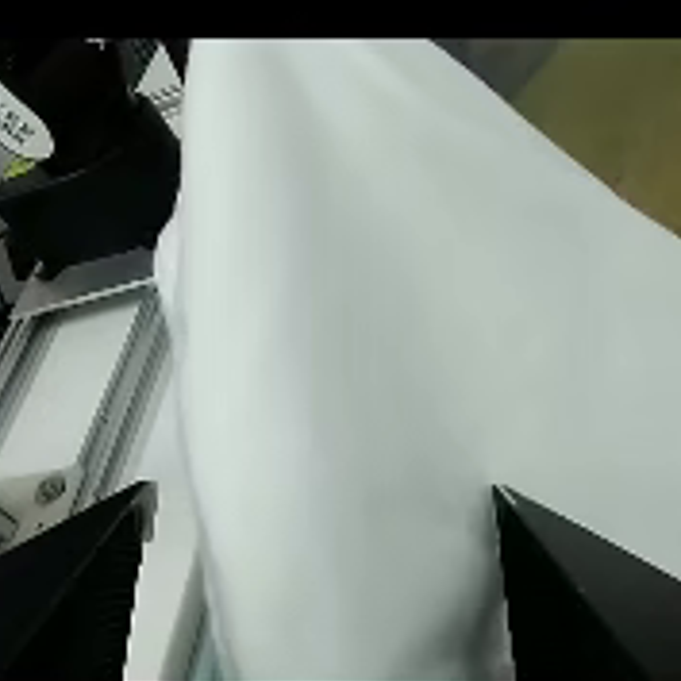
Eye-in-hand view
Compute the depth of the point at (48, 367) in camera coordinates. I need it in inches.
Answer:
Around 25.7 in
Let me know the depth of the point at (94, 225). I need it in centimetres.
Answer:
Around 66.4 cm
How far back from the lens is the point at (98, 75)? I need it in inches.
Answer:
Around 22.1 in
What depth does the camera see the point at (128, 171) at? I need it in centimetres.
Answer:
Around 62.9 cm
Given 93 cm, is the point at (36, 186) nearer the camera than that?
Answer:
Yes
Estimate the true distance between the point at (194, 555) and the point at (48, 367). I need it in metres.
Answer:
Around 0.260 m
